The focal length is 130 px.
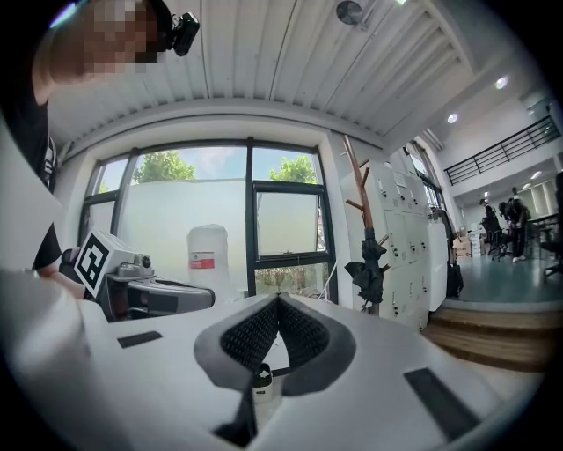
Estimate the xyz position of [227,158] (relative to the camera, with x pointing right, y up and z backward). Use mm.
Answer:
(-631, 798, -1387)

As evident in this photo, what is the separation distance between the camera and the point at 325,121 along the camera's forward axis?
1368mm

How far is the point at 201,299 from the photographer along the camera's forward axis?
0.13m

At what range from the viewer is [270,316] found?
9.3cm

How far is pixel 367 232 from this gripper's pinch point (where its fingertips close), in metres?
0.50

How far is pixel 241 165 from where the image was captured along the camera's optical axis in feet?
4.61

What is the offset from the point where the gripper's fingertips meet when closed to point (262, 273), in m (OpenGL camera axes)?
(-0.185, -0.421, -1.188)

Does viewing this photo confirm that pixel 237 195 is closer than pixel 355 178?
No

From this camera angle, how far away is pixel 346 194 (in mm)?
1236

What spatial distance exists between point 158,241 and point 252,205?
3.428ft

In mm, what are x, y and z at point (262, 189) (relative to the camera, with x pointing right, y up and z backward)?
(-203, 393, -1382)

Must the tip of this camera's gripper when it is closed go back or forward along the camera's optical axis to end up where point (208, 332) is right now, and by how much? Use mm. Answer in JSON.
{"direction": "back", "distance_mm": 58}

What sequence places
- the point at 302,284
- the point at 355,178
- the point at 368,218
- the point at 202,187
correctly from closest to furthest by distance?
1. the point at 368,218
2. the point at 355,178
3. the point at 202,187
4. the point at 302,284

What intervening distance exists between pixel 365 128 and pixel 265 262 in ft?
7.89

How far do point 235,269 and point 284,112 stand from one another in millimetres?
1773

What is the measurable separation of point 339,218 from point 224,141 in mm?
1626

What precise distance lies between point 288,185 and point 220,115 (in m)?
1.12

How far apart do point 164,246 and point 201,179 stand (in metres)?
0.79

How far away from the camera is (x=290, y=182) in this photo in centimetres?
144.9

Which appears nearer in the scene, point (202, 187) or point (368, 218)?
point (368, 218)

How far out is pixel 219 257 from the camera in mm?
738

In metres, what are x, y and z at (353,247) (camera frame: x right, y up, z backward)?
(0.674, -0.201, -1.157)

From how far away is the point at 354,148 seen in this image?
1.54 metres

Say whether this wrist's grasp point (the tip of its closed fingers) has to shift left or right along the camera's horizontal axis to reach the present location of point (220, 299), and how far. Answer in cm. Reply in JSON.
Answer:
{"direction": "left", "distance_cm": 34.7}

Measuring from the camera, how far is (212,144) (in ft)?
4.47

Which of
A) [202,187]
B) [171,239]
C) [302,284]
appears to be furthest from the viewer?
[302,284]

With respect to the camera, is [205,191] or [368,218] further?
[205,191]
